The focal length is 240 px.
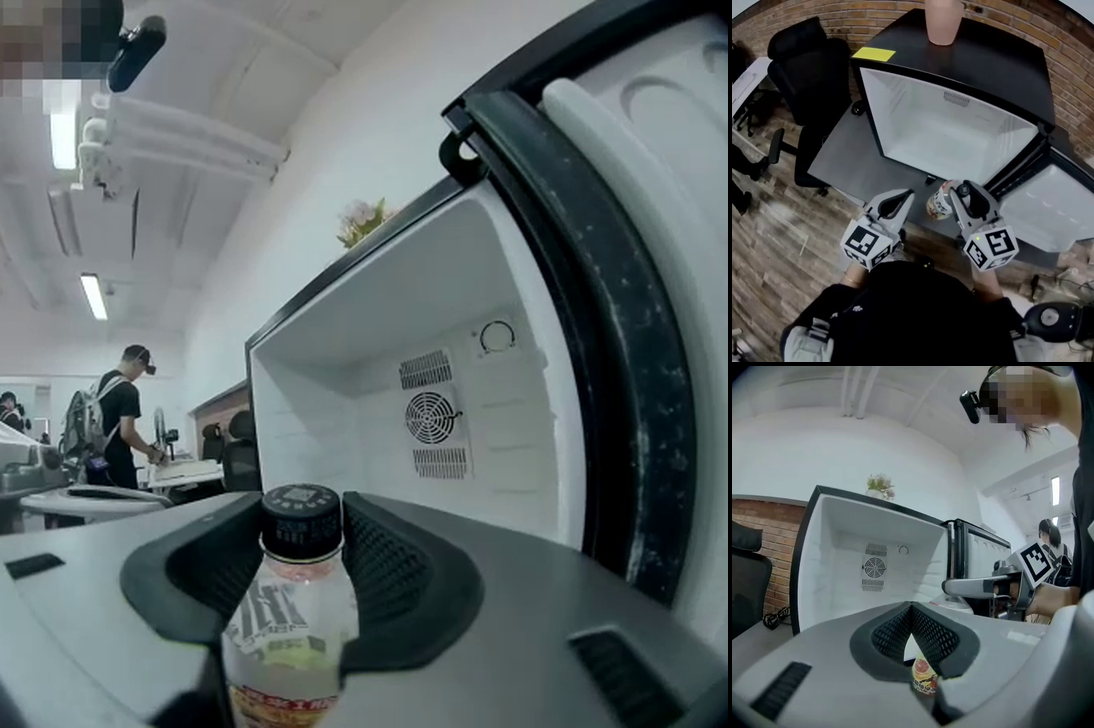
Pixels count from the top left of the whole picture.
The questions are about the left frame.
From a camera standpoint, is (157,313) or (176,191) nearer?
(176,191)

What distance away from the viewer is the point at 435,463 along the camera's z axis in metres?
0.381

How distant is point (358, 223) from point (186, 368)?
437.5 cm

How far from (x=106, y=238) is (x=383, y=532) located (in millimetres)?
2917

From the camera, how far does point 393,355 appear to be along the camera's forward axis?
445 mm

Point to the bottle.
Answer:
(289, 624)

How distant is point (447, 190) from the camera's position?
0.157m

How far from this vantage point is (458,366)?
36.8 centimetres

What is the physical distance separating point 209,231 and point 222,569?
306.6 centimetres

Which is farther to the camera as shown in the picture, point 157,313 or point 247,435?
point 157,313

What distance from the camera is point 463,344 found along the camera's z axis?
0.363 metres

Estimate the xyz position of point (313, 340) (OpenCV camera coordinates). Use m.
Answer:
(-0.074, -0.035, 0.353)

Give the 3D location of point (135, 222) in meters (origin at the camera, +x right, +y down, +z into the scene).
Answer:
(-2.017, -1.402, 1.412)

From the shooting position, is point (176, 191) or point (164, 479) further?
point (176, 191)

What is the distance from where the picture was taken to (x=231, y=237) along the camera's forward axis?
2096 millimetres

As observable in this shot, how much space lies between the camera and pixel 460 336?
366 mm

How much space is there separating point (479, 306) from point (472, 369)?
9.7cm

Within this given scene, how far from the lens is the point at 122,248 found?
149.4cm
